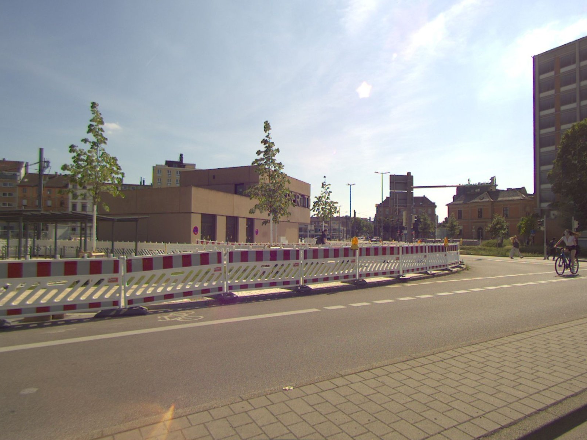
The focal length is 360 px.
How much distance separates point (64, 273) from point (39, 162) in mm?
22490

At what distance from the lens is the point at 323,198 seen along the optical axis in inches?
1078

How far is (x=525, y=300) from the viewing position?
7.81m

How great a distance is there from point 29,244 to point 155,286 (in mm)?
19545

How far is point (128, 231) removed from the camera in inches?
1026

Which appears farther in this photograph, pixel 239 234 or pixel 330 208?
pixel 239 234

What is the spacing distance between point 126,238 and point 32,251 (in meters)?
7.57

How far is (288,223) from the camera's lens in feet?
126

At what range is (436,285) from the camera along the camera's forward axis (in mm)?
10273

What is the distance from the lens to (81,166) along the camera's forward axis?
11.4 metres

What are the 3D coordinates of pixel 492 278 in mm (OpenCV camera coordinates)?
(6531, 1853, 11993)

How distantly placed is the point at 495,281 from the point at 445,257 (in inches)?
195

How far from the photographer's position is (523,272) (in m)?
14.1

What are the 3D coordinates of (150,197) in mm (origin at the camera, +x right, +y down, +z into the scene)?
(-10075, -1537, 25291)

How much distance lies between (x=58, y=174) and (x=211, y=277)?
6035mm

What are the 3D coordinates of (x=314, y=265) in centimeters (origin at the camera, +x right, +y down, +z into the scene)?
(105, 220, 1804)

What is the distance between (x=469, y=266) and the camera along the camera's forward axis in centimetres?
1737

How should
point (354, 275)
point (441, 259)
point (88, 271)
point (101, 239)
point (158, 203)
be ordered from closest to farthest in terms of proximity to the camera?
point (88, 271) → point (354, 275) → point (441, 259) → point (101, 239) → point (158, 203)

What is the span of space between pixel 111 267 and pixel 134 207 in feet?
68.0

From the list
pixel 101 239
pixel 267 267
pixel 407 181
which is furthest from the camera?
pixel 407 181

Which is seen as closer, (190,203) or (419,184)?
(190,203)

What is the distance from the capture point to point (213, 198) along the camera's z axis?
26323mm

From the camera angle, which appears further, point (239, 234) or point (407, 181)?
point (239, 234)
